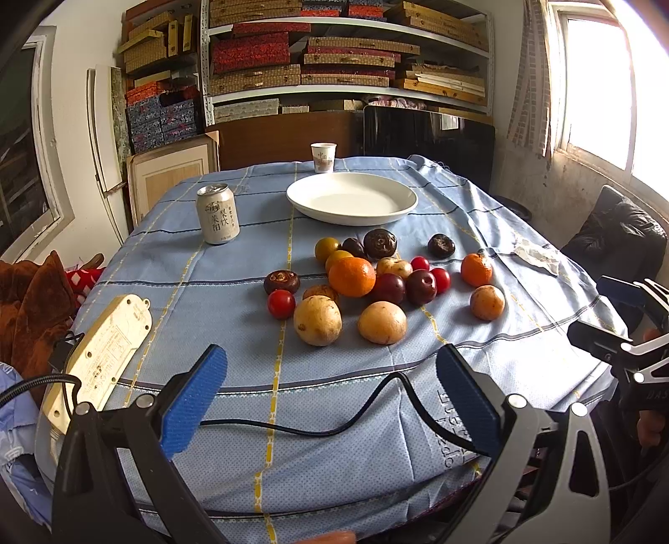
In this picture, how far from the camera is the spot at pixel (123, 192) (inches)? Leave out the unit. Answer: 47.4
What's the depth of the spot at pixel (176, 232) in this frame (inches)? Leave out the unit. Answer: 17.0
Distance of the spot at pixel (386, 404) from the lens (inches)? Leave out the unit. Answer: 6.6
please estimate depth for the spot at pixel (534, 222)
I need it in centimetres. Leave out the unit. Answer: 126.6
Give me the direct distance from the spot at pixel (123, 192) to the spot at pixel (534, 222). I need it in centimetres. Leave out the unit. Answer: 268.2
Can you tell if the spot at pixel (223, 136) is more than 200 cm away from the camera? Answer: Nope.
